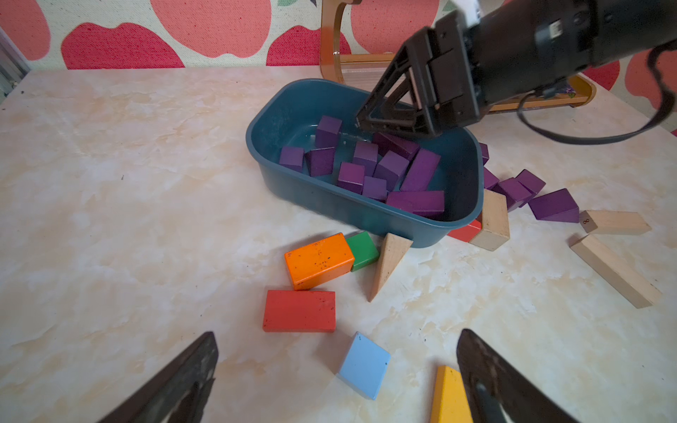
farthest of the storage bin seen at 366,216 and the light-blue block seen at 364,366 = the storage bin
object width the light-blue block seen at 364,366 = 3 centimeters
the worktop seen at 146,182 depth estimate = 27 centimeters
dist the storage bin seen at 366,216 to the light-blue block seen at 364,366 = 12 centimeters
